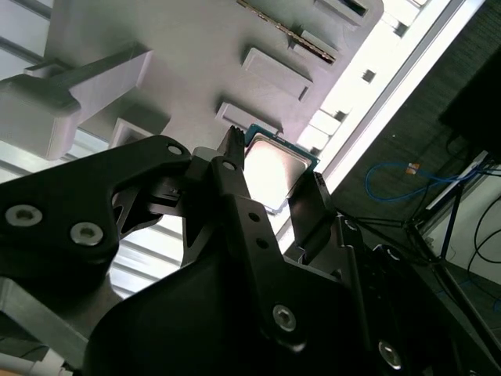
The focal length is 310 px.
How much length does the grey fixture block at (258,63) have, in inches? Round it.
2 in

